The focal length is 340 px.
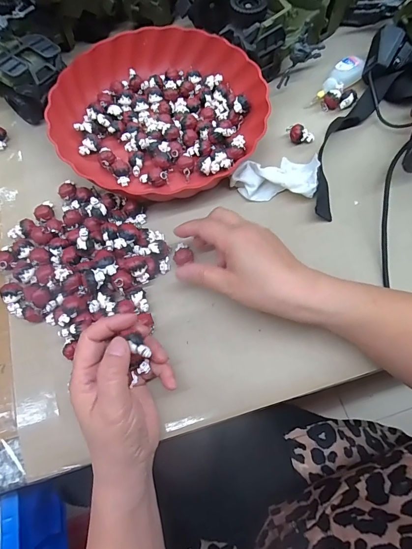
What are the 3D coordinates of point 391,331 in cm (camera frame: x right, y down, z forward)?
(15.2, 4.7, 27.9)

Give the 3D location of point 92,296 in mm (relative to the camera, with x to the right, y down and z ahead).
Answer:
(-109, 21, 329)

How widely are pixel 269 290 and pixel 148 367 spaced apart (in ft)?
0.40

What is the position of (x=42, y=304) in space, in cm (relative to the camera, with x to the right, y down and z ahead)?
(-15.5, 2.8, 32.3)

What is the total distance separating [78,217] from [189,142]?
0.16m

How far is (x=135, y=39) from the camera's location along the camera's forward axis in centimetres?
44.1

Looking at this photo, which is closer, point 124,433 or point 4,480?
point 124,433

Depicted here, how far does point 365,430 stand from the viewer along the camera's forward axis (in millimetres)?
371

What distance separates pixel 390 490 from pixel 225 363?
6.16 inches

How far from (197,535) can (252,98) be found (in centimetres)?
48.8

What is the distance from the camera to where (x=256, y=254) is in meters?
0.28

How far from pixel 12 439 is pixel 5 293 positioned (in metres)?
0.13

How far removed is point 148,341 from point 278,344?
12.4cm

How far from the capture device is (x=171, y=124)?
1.327 ft

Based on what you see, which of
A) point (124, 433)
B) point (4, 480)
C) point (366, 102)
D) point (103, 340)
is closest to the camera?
point (124, 433)

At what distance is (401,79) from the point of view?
41.3 centimetres

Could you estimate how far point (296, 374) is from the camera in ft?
1.04

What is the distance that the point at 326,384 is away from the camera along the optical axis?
1.022 ft

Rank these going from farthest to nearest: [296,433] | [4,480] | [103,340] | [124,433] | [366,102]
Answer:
[366,102] > [296,433] > [4,480] > [103,340] > [124,433]

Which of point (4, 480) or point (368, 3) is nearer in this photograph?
point (4, 480)

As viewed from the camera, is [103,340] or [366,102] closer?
[103,340]

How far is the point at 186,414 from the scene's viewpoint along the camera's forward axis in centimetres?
30.9

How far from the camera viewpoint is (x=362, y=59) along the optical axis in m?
0.44
